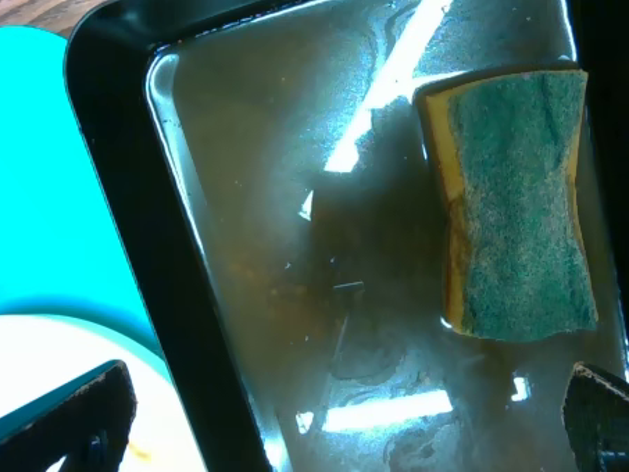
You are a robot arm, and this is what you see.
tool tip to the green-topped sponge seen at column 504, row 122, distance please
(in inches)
4.0

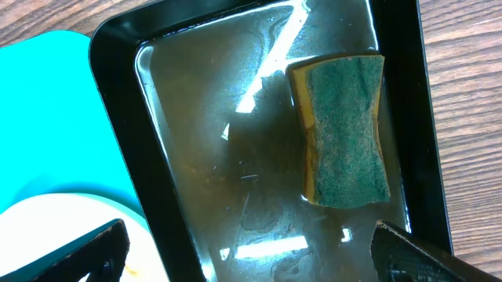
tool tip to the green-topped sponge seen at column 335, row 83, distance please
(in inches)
4.0

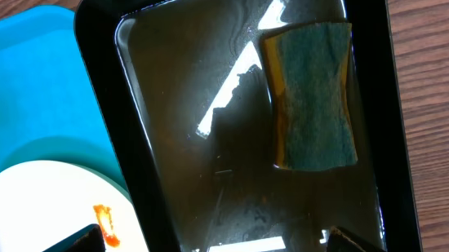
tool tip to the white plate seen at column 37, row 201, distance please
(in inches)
9.2

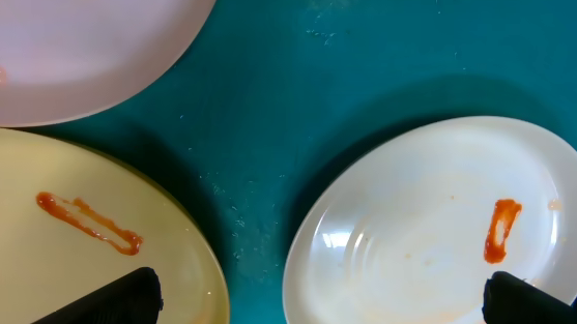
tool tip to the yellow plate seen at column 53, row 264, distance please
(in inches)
6.2

